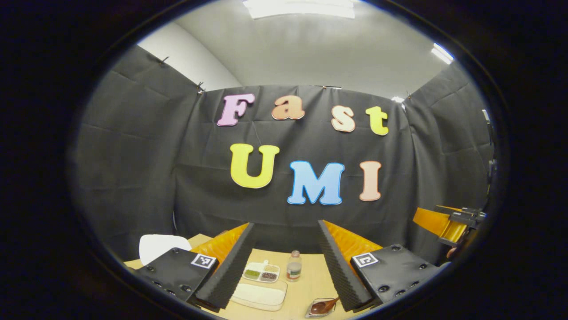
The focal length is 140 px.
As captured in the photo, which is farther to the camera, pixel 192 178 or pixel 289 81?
pixel 289 81

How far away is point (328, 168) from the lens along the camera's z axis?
914 millimetres

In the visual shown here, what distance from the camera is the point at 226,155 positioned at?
3.262 feet

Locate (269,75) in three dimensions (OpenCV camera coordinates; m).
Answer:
(-0.280, -1.845, 2.190)

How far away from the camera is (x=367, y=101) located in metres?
0.942

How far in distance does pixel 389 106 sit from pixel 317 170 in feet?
3.054

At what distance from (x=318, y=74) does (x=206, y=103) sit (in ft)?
6.463

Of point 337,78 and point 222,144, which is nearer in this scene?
point 222,144

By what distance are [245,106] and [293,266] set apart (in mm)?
1231

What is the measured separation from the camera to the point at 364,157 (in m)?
0.897

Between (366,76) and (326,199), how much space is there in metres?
2.393

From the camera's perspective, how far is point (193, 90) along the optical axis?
1056mm

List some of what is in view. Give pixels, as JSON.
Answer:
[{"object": "divided dish", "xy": [262, 272]}, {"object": "clear tray", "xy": [259, 294]}]

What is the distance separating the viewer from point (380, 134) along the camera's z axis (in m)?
0.891

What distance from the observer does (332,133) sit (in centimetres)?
94.8

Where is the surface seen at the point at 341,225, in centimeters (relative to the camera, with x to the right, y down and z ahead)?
(39.9, 50.1, 84.4)

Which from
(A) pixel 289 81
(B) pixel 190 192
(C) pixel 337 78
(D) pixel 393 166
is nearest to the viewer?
(D) pixel 393 166

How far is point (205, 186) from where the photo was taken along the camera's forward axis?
95.5 centimetres
